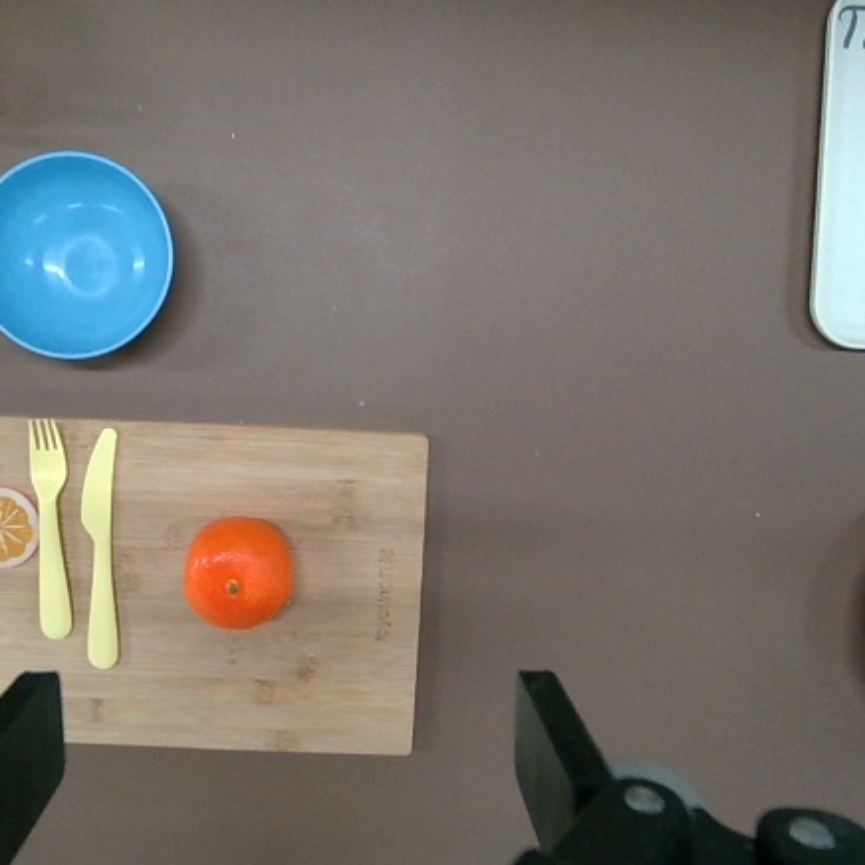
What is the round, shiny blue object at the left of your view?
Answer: It is an empty blue bowl.
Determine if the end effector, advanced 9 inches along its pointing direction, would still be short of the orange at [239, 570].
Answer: yes
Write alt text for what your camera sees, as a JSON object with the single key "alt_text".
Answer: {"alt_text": "A wooden cutting board with a whole orange fruit, a yellow fork and a yellow knife on it, near a blue bowl on a brown surface, with part of a white tray at the right edge."}
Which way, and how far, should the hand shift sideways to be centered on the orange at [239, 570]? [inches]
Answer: 2.2 inches left
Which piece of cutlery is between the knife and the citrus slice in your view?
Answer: the yellow fork
